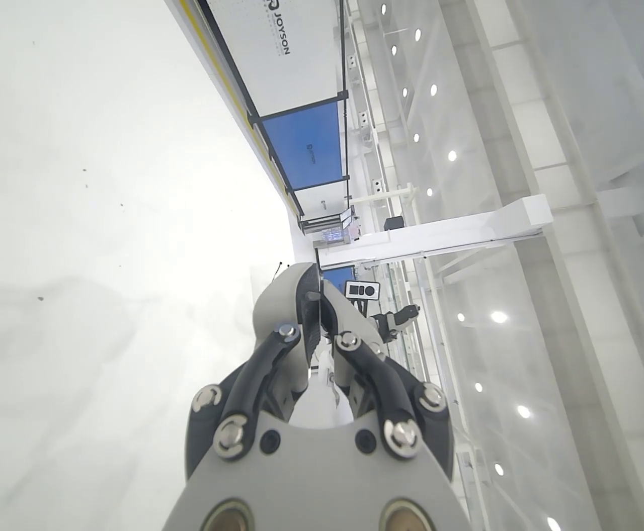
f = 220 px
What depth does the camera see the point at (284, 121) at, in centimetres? 175.7 cm
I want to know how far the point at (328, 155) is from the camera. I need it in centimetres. 212.7 cm
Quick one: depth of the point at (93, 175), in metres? 0.156 m
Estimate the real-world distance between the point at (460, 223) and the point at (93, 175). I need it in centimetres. 345.5 cm
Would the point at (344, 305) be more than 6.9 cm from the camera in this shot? Yes
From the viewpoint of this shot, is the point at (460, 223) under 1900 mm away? No
